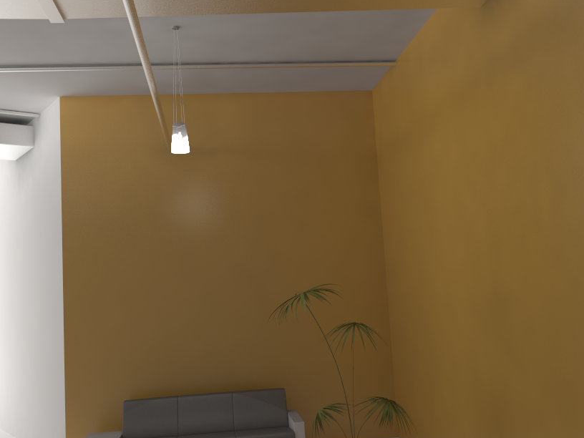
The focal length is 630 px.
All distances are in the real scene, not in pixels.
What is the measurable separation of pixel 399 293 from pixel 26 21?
196 inches

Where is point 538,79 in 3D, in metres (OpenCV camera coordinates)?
(1.67, -0.95, 4.30)

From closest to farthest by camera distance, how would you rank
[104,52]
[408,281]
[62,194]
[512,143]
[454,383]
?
[512,143]
[454,383]
[104,52]
[408,281]
[62,194]

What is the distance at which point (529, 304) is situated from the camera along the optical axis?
180 inches

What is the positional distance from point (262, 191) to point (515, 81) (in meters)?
4.12

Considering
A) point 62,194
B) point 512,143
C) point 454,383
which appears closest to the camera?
point 512,143

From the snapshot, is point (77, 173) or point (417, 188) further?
point (77, 173)

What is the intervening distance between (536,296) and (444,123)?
2.14 metres

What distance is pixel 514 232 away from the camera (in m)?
4.73

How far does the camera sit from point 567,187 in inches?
158

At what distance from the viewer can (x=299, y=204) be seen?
819cm

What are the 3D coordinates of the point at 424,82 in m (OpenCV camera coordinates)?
(1.36, -1.39, 6.48)

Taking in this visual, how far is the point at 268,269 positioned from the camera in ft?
26.4

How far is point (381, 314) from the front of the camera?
26.8 ft

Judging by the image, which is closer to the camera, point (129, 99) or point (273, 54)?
point (273, 54)

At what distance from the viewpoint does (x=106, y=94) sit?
26.3 feet

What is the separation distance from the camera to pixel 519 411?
4.80 metres

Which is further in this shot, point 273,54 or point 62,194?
point 62,194

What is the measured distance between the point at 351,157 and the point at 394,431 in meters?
3.54

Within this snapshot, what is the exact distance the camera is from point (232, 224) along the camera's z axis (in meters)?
8.05

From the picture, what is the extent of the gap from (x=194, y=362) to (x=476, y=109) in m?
4.57

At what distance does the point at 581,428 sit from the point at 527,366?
0.69 m

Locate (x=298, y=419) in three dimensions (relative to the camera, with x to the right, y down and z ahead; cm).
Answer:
(7, 221, 702)
